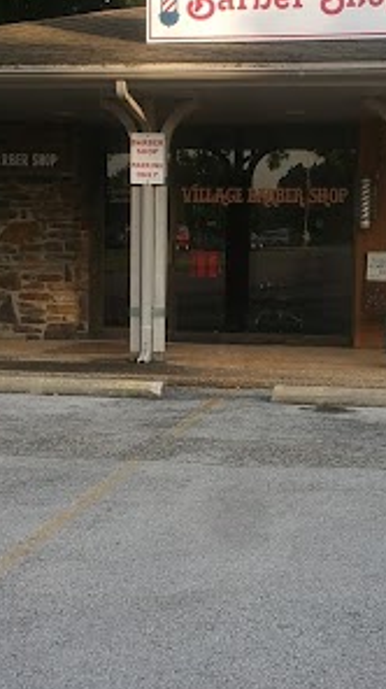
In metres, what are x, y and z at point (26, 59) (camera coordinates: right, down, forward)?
(-1.72, -2.95, 12.53)

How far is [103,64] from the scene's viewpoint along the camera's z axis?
12.4 m

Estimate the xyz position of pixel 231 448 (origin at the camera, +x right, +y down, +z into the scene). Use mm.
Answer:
(290, 777, 9052)

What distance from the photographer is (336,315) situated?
1592cm

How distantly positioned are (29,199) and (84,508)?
976cm

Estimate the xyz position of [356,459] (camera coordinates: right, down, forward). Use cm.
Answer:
(118, 83, 865)

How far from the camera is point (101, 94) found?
42.9 ft

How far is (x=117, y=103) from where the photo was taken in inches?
512

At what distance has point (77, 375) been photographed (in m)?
12.2

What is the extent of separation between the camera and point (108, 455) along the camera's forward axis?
8791 millimetres

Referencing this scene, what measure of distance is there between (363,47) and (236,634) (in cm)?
861

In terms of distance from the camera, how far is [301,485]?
25.5 feet

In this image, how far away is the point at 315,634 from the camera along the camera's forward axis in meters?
4.95

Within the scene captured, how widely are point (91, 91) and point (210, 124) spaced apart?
3369 millimetres

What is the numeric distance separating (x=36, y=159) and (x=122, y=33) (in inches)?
94.9

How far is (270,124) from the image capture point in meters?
16.0
